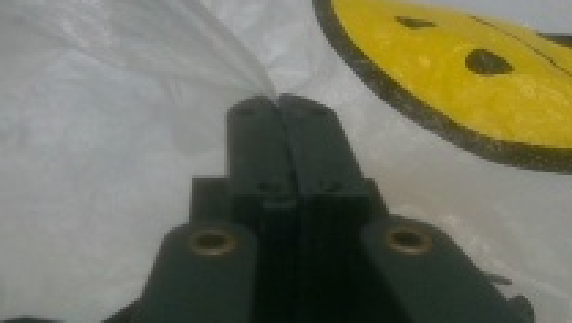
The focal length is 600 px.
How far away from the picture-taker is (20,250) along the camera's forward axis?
0.700ft

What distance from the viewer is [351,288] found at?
80 mm

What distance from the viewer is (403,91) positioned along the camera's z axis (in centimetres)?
18.7

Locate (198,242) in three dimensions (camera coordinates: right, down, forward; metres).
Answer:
(-0.011, 0.010, 0.072)

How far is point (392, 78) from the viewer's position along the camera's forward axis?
0.188 meters

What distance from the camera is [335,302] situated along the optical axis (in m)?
0.084

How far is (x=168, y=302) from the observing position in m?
0.061

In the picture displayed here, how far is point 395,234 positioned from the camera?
0.247 feet

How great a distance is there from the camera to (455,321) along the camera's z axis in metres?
0.061

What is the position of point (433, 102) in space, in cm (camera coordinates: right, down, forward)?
(4.5, -1.8, 18.7)

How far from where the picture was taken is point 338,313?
85 millimetres
